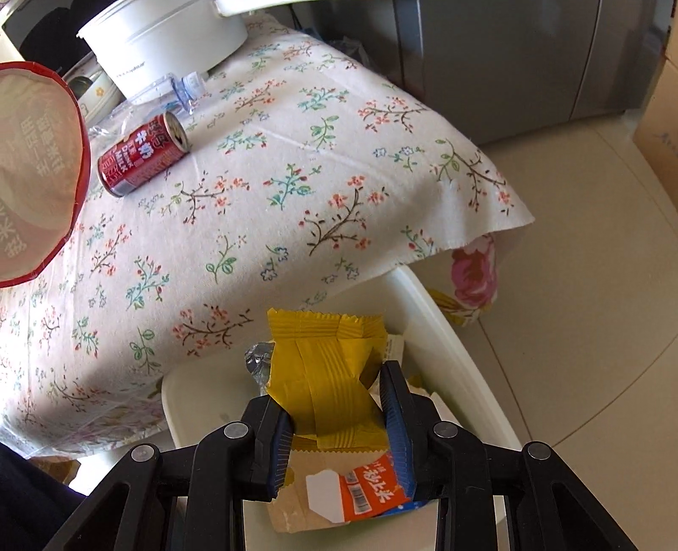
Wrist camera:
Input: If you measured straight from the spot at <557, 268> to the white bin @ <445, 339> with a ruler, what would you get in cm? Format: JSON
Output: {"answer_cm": 39.0}
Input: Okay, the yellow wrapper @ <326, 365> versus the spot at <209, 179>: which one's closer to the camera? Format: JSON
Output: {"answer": "yellow wrapper @ <326, 365>"}
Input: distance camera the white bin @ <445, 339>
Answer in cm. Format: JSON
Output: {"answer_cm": 19.3}
